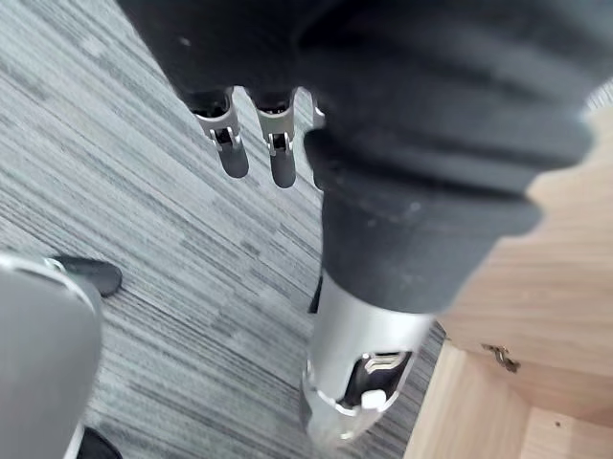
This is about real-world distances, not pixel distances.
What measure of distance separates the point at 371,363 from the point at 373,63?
89mm

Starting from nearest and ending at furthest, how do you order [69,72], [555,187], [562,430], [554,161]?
[554,161] → [555,187] → [69,72] → [562,430]

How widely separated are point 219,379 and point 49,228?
1.285ft

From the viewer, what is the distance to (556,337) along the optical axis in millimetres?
558

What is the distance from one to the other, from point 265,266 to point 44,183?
40.5 cm

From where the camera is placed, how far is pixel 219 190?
617 millimetres

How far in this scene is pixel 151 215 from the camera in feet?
1.795

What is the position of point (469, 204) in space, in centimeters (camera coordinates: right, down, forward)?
(3.3, -0.7, 6.3)

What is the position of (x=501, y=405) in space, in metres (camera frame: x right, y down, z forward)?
(0.527, 0.478, 0.827)

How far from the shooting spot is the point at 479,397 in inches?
31.25

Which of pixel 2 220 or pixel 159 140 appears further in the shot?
pixel 159 140

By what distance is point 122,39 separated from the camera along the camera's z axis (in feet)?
1.866

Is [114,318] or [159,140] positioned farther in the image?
[159,140]

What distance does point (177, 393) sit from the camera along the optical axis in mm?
526

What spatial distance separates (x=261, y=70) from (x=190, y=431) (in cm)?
64.5

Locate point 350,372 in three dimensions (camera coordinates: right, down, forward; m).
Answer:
(0.012, 0.047, 0.102)

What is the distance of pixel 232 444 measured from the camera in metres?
0.557

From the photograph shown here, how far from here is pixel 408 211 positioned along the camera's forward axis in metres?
0.064

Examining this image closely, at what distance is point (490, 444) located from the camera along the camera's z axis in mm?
789

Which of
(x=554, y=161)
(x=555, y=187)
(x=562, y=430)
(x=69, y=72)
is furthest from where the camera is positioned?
(x=562, y=430)

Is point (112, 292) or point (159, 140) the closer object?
point (112, 292)

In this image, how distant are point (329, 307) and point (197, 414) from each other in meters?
0.580

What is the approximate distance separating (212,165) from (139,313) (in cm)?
31.8
